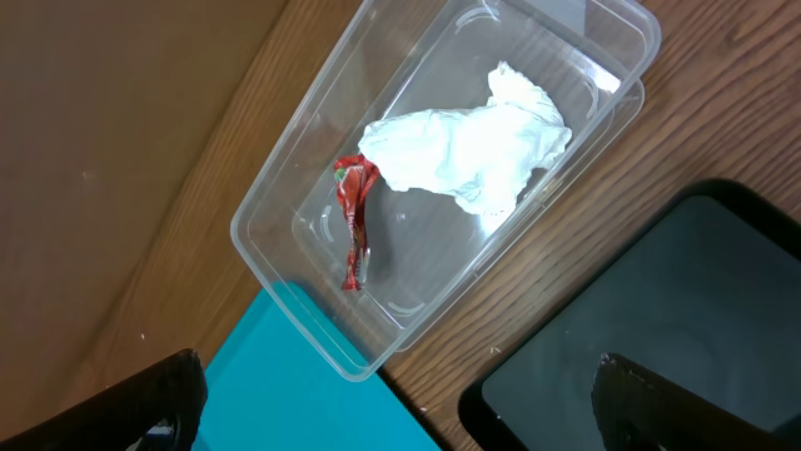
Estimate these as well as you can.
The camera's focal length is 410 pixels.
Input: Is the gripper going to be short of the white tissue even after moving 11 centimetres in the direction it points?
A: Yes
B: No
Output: A: Yes
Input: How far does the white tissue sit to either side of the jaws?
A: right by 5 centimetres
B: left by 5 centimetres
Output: A: right by 5 centimetres
